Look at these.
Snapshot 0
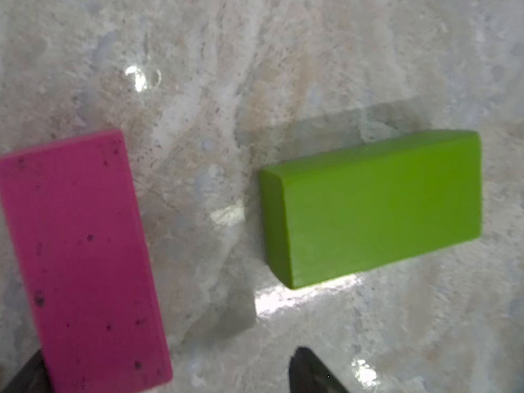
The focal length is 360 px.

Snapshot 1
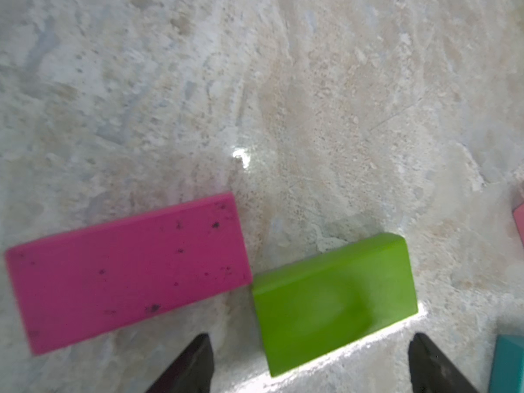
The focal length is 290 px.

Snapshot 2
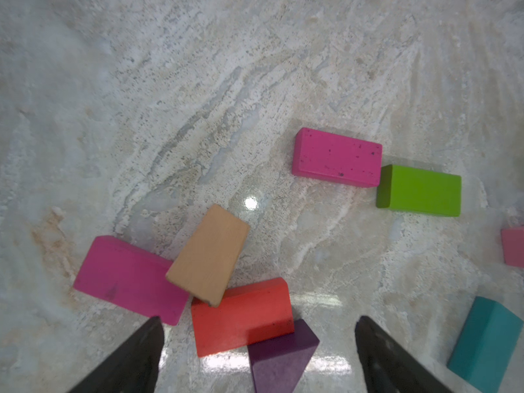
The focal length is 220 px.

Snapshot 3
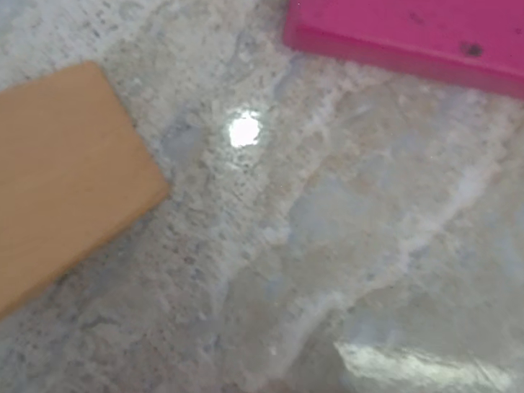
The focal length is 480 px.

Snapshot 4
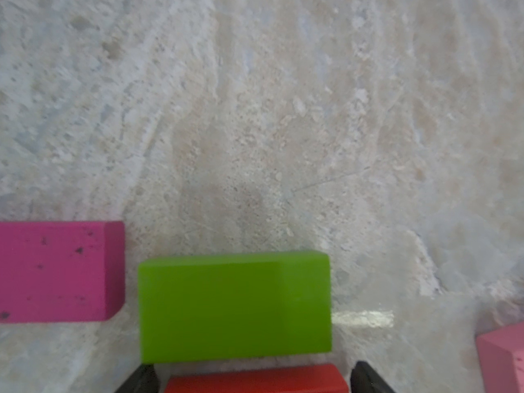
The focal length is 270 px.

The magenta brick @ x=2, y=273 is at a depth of 77 millimeters.
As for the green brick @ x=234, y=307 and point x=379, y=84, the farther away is point x=379, y=84.
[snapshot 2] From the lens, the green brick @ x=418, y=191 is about 159 millimeters away.
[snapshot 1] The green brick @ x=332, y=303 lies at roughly 103 millimeters from the camera.
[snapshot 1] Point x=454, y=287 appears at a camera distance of 127 millimeters.
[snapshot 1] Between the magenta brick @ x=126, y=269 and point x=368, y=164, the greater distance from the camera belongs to point x=368, y=164.
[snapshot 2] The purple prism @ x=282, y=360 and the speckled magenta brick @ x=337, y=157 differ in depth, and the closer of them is the purple prism.
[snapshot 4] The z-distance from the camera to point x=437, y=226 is 106 millimeters.
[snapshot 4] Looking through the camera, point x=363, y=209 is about 104 millimeters away.
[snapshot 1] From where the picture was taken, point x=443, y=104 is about 120 millimeters away.
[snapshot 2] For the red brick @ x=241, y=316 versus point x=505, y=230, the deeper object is point x=505, y=230.
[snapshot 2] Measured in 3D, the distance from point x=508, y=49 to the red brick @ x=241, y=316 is 313 millimeters.
